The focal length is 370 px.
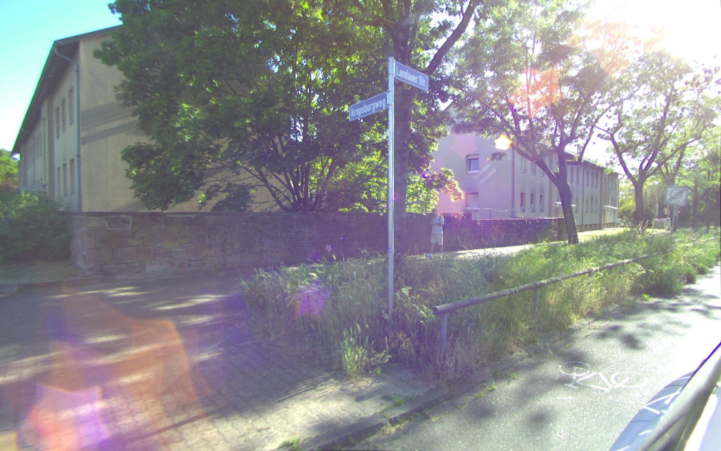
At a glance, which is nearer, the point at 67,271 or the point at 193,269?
the point at 67,271

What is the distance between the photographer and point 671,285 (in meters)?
8.15

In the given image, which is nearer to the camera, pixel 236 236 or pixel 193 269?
pixel 193 269

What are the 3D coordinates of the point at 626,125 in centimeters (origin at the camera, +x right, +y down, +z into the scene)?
(1589, -538, 2186)

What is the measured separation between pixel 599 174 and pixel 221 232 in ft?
150

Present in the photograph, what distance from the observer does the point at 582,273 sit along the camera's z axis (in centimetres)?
726

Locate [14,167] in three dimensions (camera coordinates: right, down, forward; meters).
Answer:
(-42.14, -6.35, 46.00)

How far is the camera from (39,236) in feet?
28.3

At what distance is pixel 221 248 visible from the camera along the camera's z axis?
9048 millimetres

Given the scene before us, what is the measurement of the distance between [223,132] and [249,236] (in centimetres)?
253

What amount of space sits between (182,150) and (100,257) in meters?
3.10

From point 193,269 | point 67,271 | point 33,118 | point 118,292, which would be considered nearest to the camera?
point 118,292

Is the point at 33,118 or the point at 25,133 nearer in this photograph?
the point at 33,118

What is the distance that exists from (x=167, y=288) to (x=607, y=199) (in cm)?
5118

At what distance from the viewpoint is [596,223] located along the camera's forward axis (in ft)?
138

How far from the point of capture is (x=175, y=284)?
7.50 meters

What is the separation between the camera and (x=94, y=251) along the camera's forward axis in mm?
7389

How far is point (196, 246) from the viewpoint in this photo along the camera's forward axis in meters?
8.66

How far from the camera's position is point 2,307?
573 cm

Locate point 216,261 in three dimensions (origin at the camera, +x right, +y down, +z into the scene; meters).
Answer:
(-3.36, 0.92, 8.98)

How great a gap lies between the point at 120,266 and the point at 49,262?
2.23 metres

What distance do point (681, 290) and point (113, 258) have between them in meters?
12.2

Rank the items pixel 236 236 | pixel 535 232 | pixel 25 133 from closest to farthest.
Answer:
pixel 236 236 < pixel 535 232 < pixel 25 133
